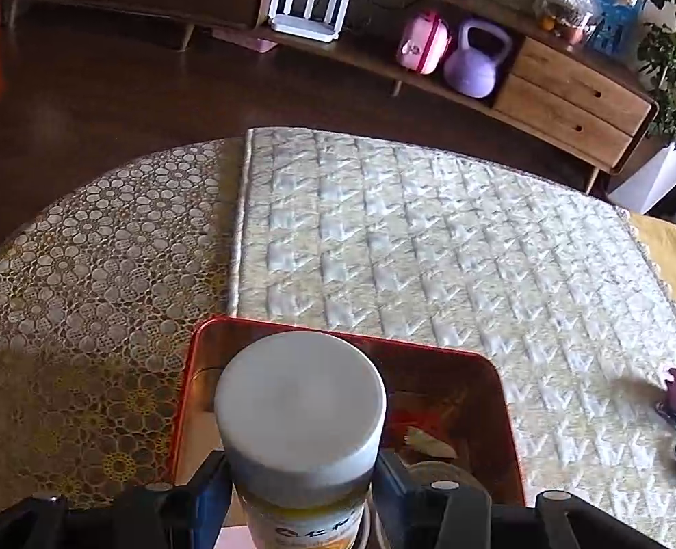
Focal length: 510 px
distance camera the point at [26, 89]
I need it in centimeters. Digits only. 138.4
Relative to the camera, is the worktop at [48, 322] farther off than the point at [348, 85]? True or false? False
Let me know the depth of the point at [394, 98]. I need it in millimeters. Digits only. 1816
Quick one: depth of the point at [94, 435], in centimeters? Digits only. 27.0
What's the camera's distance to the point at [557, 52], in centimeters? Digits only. 143.5
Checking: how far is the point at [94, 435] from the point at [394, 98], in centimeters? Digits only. 175.4
